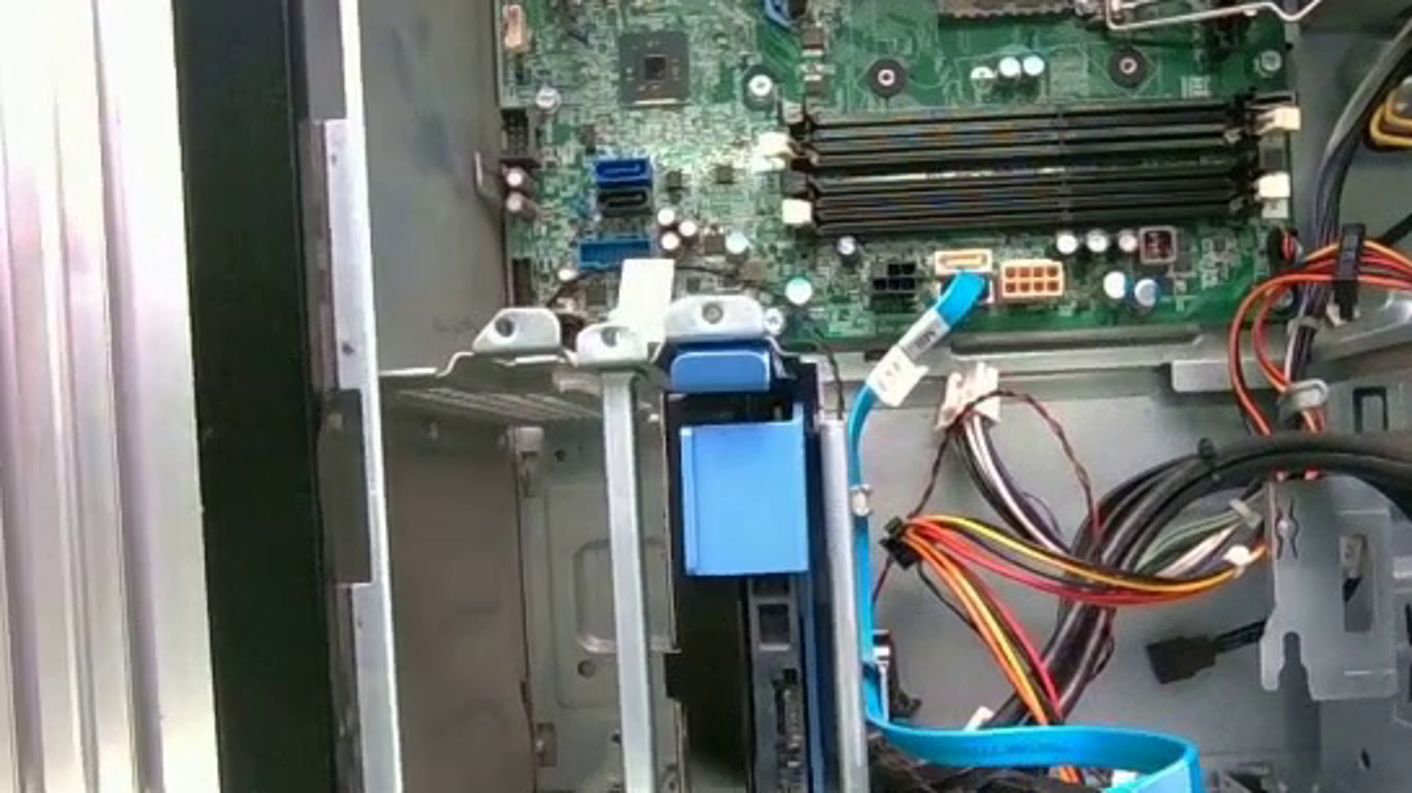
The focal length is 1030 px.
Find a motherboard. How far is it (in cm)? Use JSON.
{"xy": [830, 81], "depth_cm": 31.4}
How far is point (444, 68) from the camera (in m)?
0.276
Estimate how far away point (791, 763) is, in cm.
18.2
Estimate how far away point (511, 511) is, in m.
0.320
